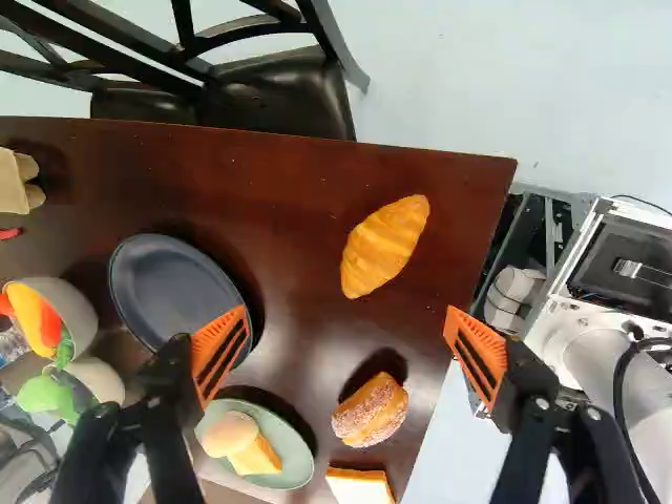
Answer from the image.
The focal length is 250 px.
Q1. Depth reading at the table at (x=284, y=200)? Answer in a sentence.
A1. I'd say 30.2 cm.

Q2. In this picture, how far from the camera is the surface at (x=500, y=77)? Answer in a sentence.
A2. I'd estimate 77.2 cm.

Q3. Checking: how far is the surface at (x=162, y=306) from my camera right now? Answer in a sentence.
A3. It's about 40.9 cm away.

Q4. How much distance separates the camera from the surface at (x=434, y=139)? Tell me briefly.
A4. Roughly 85.8 cm.

Q5. Depth-wise, which is further back, the surface at (x=287, y=142) or the surface at (x=137, y=48)? Answer in a sentence.
A5. The surface at (x=137, y=48) is deeper.

Q6. How far back from the lens is the surface at (x=211, y=359)? Answer in a sentence.
A6. That's 13.3 cm.

Q7. Is it more than 50 cm from the camera to the surface at (x=152, y=102)?
A7. Yep

Q8. What is the true 3D distance from the surface at (x=211, y=359) to the table at (x=284, y=200)? Tell me briefly.
A8. About 21.1 cm apart.

